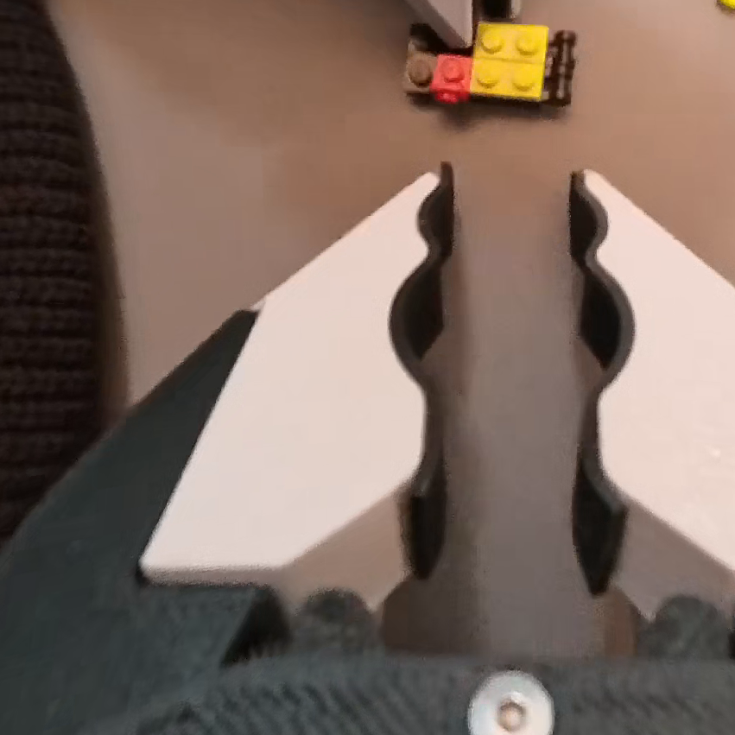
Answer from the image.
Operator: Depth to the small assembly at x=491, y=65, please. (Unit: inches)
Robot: 5.5
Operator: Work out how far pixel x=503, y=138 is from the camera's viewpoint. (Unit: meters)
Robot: 0.152
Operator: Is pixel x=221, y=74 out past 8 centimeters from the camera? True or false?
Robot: True
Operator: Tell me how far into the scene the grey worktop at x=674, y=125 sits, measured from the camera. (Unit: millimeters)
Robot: 140
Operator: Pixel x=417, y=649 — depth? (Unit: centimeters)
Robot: 16.9
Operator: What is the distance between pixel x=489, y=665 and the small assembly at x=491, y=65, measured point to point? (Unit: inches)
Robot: 4.8
